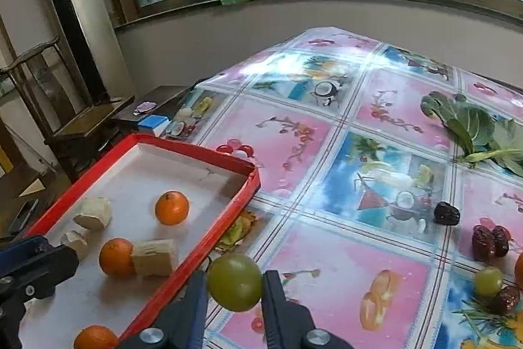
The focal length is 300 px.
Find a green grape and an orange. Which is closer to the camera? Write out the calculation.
Green grape: at (234, 279), depth ~ 11.4 cm
Orange: at (172, 208), depth ~ 27.8 cm
Depths: 11.4 < 27.8
Closer: green grape
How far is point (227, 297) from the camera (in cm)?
11.4
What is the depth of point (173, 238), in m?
0.280
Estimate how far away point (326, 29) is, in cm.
50.7
